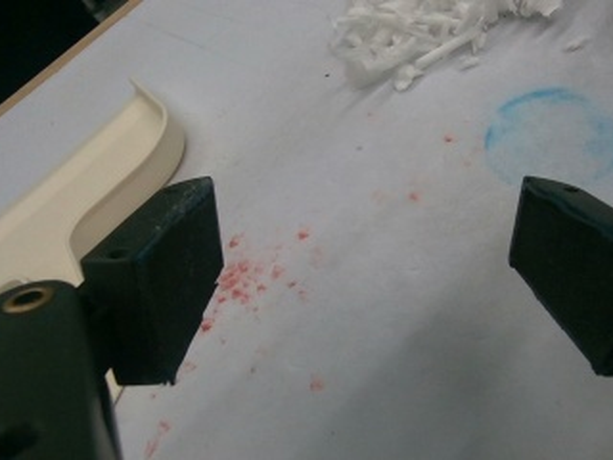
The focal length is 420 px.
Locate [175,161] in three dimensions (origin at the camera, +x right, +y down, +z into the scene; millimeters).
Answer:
(-67, -35, 222)

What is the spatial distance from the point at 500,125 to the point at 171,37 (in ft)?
0.874

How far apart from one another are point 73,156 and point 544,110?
270 mm

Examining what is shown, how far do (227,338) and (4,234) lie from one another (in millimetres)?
187

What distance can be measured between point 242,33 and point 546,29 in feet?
0.617

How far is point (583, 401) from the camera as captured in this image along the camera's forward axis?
0.326 ft

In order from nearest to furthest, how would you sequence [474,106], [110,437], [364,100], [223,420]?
[110,437] < [223,420] < [474,106] < [364,100]

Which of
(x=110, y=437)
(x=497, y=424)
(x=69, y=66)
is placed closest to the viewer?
(x=110, y=437)

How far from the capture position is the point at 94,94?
1.061 feet

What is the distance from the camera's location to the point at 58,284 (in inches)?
3.08

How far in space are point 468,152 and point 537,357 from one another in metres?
0.079

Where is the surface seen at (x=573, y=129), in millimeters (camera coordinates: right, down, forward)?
(96, -36, 140)

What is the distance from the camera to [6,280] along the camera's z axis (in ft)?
0.772

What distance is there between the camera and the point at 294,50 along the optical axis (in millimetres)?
243

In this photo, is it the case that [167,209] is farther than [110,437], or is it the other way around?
[167,209]

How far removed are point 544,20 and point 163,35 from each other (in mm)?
273

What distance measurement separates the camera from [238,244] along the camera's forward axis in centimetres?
17.9

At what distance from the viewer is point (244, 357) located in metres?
0.149

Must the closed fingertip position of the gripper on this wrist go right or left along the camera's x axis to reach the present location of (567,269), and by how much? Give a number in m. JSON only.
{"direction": "right", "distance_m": 0.039}

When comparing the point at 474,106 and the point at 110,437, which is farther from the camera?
the point at 474,106

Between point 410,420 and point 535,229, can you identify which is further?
point 410,420

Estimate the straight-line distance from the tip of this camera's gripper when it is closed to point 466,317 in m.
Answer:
0.049

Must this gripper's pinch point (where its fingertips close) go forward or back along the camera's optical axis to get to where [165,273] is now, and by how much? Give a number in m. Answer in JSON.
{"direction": "back", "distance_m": 0.023}

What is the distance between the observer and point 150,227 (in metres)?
0.086

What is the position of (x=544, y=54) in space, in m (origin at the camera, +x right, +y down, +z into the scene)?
(0.099, -0.073, 0.163)

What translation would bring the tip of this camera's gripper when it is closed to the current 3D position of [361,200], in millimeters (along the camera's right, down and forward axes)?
(7, -7, 57)

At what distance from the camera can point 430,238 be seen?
0.466 feet
